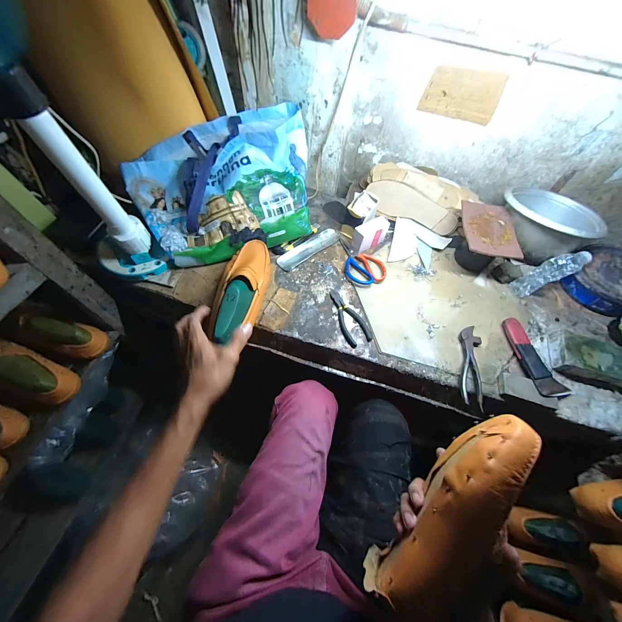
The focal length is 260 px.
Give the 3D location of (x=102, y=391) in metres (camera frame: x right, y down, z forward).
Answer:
(-0.606, 0.234, 0.763)

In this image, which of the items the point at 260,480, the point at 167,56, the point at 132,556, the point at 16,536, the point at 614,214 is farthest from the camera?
the point at 614,214

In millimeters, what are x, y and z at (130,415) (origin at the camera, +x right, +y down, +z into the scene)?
(-583, 339, 849)

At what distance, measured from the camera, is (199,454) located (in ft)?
2.940

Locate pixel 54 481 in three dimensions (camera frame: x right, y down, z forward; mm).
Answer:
(-673, 448, 690)

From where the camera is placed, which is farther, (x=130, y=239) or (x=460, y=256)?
(x=460, y=256)

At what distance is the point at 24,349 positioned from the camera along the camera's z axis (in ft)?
1.994

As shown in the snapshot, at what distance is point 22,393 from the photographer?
23.64 inches

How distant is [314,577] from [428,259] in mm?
718

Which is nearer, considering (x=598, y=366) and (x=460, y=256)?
(x=598, y=366)

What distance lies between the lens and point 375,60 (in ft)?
2.147

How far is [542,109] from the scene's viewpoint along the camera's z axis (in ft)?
2.085

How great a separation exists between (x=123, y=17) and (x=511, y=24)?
75.4 cm

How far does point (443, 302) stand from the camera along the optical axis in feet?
2.178

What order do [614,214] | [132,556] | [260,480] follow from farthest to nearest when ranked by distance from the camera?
[614,214]
[260,480]
[132,556]

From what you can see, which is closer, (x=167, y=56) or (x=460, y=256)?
(x=167, y=56)

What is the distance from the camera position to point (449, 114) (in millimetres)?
695

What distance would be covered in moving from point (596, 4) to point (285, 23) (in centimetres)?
60.6

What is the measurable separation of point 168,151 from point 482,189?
0.897m

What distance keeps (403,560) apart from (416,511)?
0.188 feet

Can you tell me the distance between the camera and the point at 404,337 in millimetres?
602

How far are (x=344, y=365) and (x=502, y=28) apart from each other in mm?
793

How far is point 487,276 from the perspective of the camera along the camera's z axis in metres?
0.717
